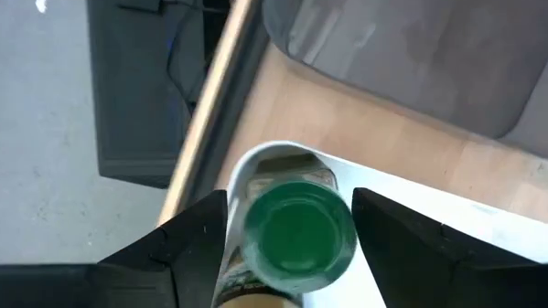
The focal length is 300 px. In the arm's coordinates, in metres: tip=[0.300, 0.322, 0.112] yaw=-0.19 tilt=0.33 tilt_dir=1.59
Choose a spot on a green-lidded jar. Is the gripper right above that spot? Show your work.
Green-lidded jar: pixel (299, 230)
Where the gripper would land: (287, 198)
Error right in the picture ≈ 0.004 m
Error up in the picture ≈ -0.011 m
Picture right, in the arm's axes = (cos(yaw), sin(yaw)) = (cos(-0.19), sin(-0.19)) = (0.982, -0.189)
Picture up, in the arm's axes = (-sin(yaw), cos(yaw)) = (0.189, 0.982)
Move = error right × picture right + error up × picture up = 0.004 × (0.982, -0.189) + (-0.011) × (0.189, 0.982) = (0.002, -0.012) m
Target = tip + move = (0.300, 0.322) + (0.002, -0.012) = (0.302, 0.310) m
Distance to move = √(0.002² + (-0.012)²) = 0.012 m
Lined up (within 0.02 m)? 0.012 < 0.02, so yes
